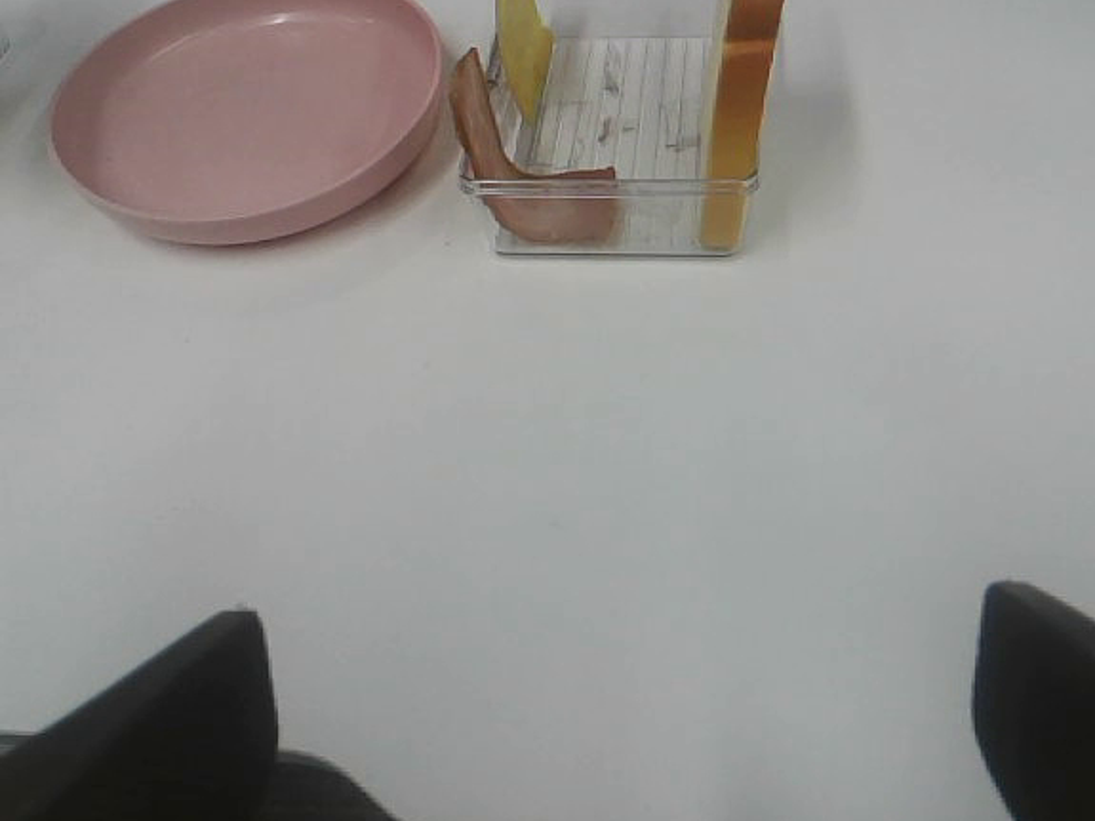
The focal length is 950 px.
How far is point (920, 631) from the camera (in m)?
0.34
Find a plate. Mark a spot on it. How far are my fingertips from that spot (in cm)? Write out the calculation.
Where the fingertips would meet: at (611, 662), depth ≈ 12.0 cm
Plate: at (238, 117), depth ≈ 51.4 cm
Ahead = object depth - fingertip depth = 51.4 - 12.0 = 39.4 cm
Right of the fingertips ≈ -19.9 cm
Down from the fingertips ≈ -19.1 cm
Distance = √(ahead² + right² + down²) = √(39.4² + (-19.9)² + (-19.1)²) = 48.1 cm
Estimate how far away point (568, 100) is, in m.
0.52
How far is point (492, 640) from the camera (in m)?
0.34
